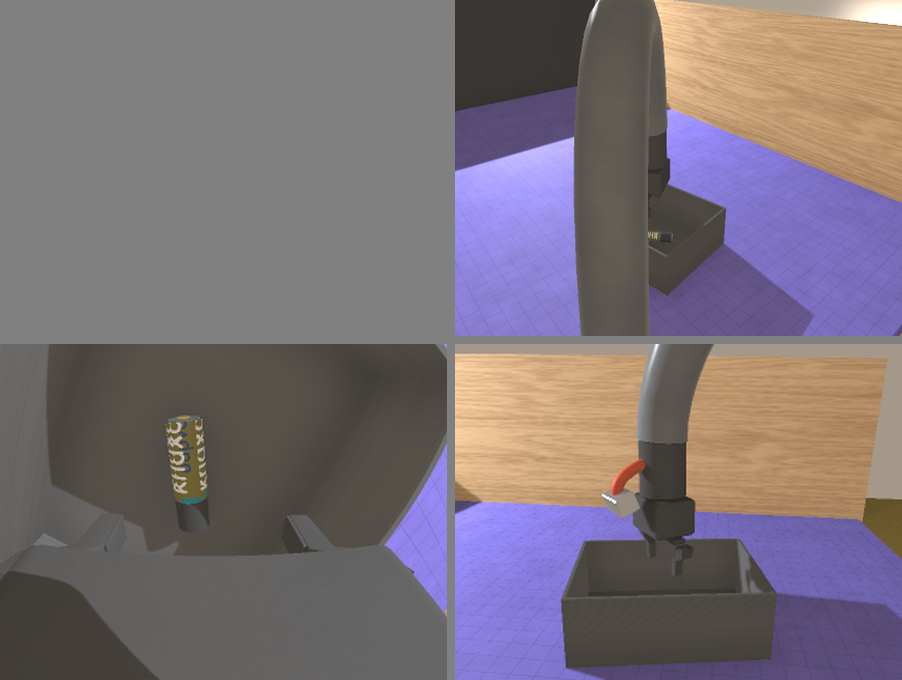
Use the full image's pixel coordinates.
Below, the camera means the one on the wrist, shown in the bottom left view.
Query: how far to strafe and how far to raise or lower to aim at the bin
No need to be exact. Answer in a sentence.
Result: For the TCP to aim directly at the bin, the required in-plane correction is 14 mm right and 71 mm up.
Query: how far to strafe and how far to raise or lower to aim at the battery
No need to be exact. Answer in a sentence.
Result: For the TCP to aim directly at the battery, the required in-plane correction is 8 mm left and 2 mm up.
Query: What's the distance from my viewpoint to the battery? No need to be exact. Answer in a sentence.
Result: The battery sits 143 mm from the camera.
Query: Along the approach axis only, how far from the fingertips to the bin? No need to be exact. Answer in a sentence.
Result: Looking down the gripper's axis, the fingertips are behind the bin by 73 mm.
